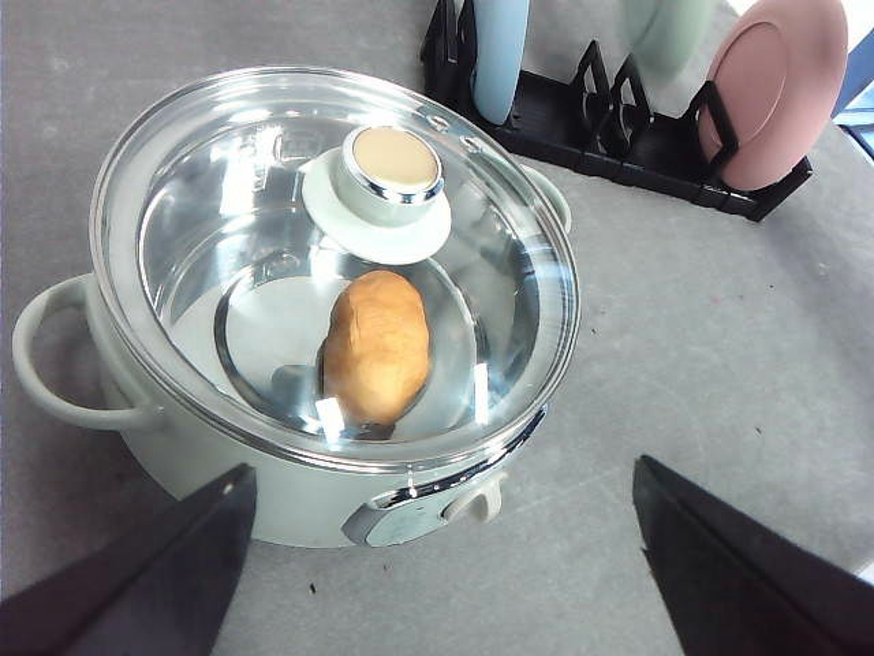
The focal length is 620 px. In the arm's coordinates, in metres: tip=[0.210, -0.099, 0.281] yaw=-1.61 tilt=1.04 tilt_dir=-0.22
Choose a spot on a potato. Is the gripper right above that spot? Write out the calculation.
Potato: at (373, 345)
Going straight down, the gripper lands: below the picture
Error right in the picture ≈ 0.006 m
Error up in the picture ≈ 0.141 m
Picture right, in the arm's axes = (cos(yaw), sin(yaw)) = (cos(-1.61), sin(-1.61)) = (-0.039, -0.999)
Picture up, in the arm's axes = (-sin(yaw), cos(yaw)) = (0.999, -0.039)
Move = error right × picture right + error up × picture up = 0.006 × (-0.039, -0.999) + 0.141 × (0.999, -0.039) = (0.141, -0.011) m
New position = tip + move = (0.210, -0.099) + (0.141, -0.011) = (0.351, -0.110) m
Length of the move = √(0.141² + (-0.011)²) = 0.141 m
Lined up (within 0.02 m)? 0.141 ≥ 0.02, so no
